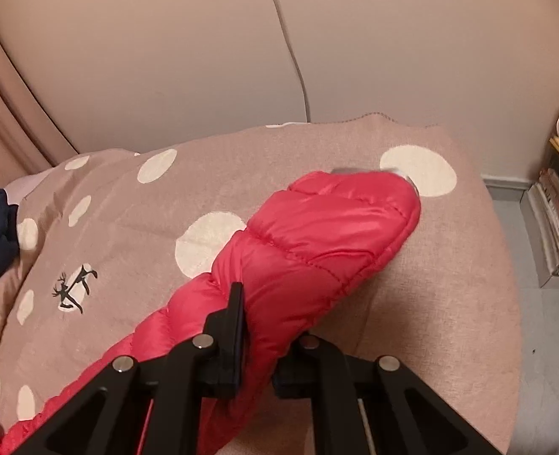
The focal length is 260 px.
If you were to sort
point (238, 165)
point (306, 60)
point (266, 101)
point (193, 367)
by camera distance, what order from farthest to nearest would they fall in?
1. point (266, 101)
2. point (306, 60)
3. point (238, 165)
4. point (193, 367)

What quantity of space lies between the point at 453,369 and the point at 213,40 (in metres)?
0.690

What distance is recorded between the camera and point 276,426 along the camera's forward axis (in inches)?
4.32

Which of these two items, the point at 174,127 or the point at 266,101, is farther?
the point at 174,127

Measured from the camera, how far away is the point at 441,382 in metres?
0.099

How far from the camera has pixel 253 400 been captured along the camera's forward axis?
0.081 meters

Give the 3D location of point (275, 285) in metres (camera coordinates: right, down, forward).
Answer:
(-0.001, 0.021, 0.092)

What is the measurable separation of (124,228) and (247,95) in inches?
19.68

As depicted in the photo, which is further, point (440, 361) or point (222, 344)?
point (440, 361)

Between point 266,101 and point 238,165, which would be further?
point 266,101

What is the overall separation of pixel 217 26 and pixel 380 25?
14.18 inches

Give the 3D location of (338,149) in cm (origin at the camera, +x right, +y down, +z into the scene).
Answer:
(5.6, -7.3, 23.3)

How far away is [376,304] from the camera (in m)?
0.140

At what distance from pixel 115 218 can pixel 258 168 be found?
181 mm

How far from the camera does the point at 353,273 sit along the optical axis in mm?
88

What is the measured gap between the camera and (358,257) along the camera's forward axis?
3.55 inches

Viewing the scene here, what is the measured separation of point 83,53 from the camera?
51.4 centimetres

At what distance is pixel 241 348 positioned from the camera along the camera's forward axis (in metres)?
0.077

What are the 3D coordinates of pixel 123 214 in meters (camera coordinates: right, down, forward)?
(-0.180, -0.015, 0.263)

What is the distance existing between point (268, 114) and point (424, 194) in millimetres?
550

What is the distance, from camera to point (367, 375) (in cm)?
6.9

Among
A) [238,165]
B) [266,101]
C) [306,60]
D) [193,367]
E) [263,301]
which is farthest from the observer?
[266,101]

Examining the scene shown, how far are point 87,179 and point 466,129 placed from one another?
82.7 cm
